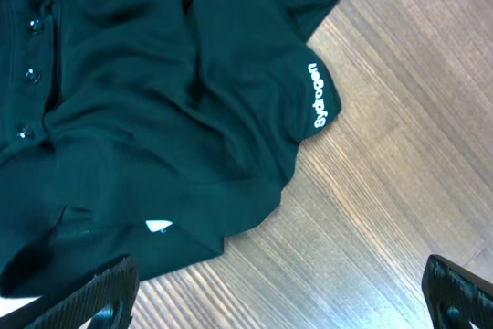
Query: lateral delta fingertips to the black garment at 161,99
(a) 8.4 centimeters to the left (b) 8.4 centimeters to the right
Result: (a)
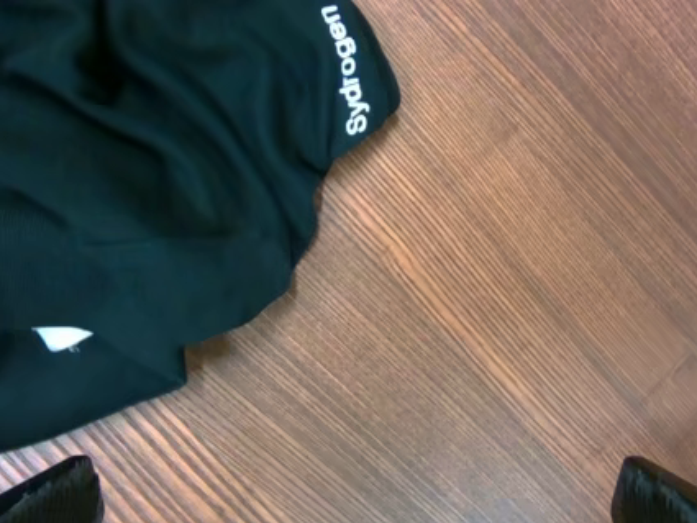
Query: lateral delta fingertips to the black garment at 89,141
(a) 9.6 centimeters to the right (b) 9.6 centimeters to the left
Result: (b)
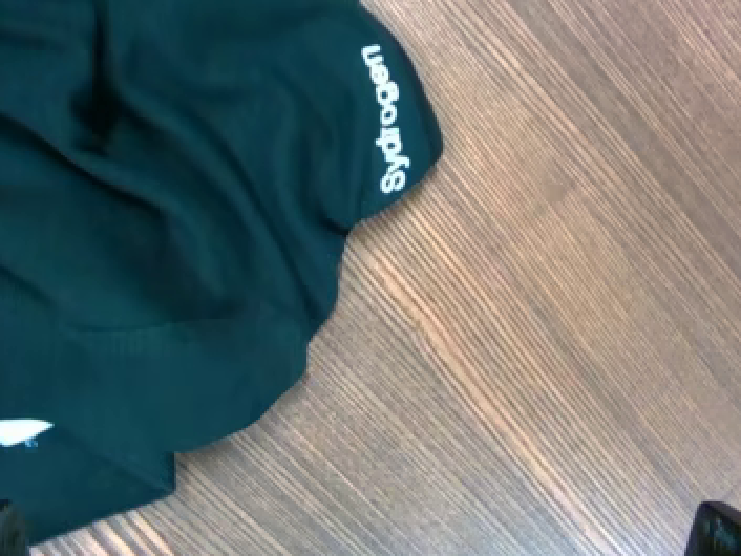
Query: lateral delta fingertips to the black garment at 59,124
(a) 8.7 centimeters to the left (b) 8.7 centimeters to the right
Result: (a)
